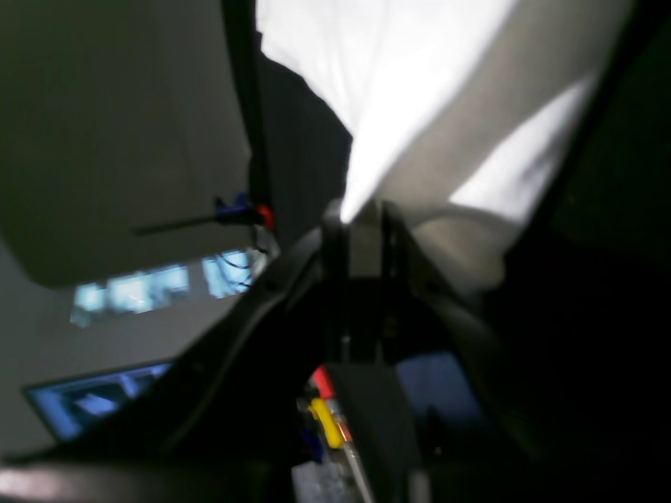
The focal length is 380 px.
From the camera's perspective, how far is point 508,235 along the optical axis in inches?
4.65

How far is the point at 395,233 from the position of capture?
99mm

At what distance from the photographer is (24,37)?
0.59 meters

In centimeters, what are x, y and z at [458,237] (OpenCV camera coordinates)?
(4.1, -0.5, 12.2)

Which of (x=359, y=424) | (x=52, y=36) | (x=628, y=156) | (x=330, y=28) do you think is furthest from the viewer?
(x=52, y=36)

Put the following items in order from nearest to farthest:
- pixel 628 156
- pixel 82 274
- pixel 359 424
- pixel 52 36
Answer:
1. pixel 628 156
2. pixel 359 424
3. pixel 52 36
4. pixel 82 274

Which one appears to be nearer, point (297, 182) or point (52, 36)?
point (297, 182)

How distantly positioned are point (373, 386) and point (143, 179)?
0.66 m

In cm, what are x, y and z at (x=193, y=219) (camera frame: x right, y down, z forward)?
(-29.8, -6.8, 82.5)

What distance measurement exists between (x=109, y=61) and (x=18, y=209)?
327mm

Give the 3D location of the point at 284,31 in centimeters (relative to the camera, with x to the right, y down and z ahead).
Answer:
(-3.7, -16.2, 28.2)

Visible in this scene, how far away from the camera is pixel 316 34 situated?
0.741 ft

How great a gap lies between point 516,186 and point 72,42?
0.74 m

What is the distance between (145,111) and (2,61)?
0.20 metres

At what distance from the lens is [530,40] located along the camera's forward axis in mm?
93

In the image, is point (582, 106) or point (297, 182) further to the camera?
point (297, 182)

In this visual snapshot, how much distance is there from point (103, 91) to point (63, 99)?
6.2 cm

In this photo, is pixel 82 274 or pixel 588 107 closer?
pixel 588 107

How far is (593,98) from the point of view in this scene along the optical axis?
0.08 meters

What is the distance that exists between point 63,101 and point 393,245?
2.497 ft

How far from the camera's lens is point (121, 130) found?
0.70 m

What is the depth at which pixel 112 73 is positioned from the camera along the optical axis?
64.8 centimetres

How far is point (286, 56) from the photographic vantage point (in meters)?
0.29
